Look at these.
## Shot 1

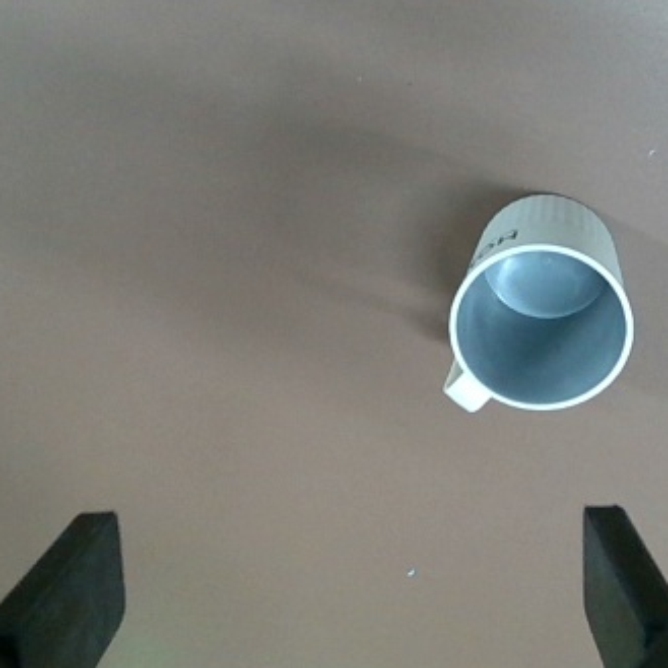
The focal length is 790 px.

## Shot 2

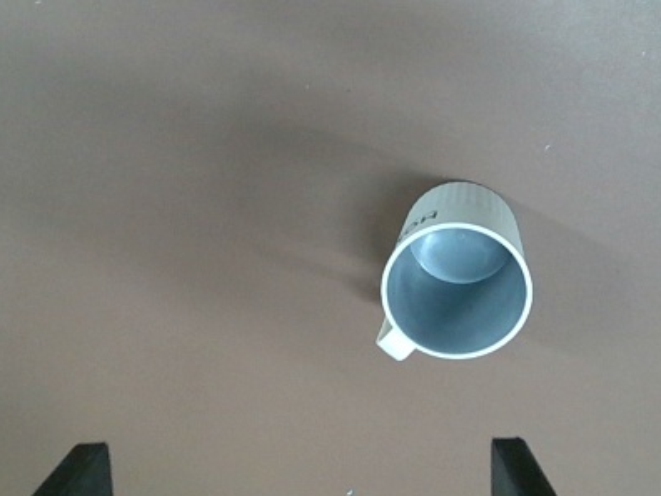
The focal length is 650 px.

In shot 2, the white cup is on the right.
